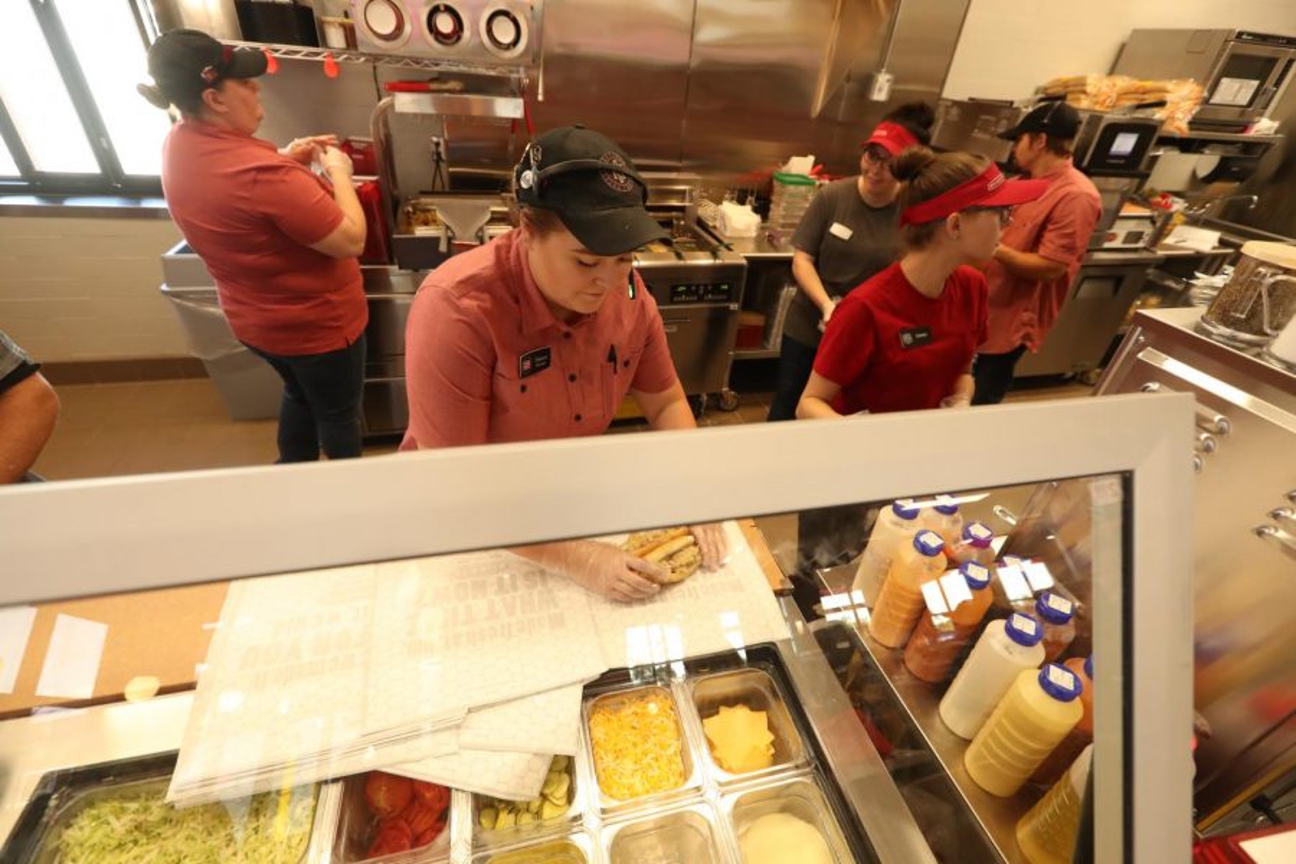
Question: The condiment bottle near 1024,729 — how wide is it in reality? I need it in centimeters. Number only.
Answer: 8.6

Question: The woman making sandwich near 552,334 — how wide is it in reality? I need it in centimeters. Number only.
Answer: 39.5

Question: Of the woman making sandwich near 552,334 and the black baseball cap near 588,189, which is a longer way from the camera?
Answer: woman making sandwich

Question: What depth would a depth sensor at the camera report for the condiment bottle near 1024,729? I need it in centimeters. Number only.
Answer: 86.1

